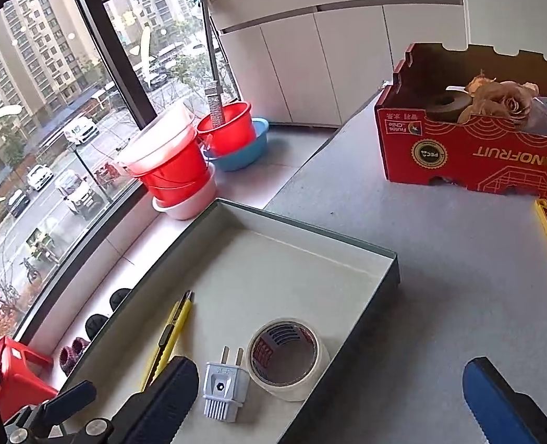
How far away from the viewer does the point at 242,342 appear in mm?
240

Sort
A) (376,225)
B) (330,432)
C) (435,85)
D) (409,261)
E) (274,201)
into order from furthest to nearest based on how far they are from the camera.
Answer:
(435,85) > (274,201) > (376,225) > (409,261) > (330,432)

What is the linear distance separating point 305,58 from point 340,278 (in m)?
1.220

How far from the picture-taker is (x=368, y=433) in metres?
0.161

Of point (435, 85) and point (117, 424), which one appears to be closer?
point (117, 424)

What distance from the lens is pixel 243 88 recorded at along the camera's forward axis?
1.595m

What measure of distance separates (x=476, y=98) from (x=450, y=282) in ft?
0.797

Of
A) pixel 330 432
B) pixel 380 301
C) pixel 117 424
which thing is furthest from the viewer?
pixel 380 301

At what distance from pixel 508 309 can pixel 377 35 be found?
1081 millimetres

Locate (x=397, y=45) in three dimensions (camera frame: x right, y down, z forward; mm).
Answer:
(392, -632, 941)

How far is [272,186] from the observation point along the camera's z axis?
1.336 meters

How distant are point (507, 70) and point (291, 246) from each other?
0.396 metres

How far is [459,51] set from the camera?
363mm

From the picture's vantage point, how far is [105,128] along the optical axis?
1.332m

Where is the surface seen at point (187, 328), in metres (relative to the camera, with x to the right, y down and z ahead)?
(-0.079, 0.091, 0.269)

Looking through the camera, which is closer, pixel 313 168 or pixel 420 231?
pixel 420 231

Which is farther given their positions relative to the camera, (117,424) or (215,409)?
(215,409)

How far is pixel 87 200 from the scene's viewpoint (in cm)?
135.1

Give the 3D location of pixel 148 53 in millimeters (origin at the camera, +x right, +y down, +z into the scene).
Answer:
(-627, -821, 1324)

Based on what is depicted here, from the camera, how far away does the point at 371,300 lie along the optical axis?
0.192 metres

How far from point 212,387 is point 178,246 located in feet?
0.506

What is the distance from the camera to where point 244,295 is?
273 millimetres

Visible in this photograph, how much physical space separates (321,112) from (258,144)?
1.083 ft
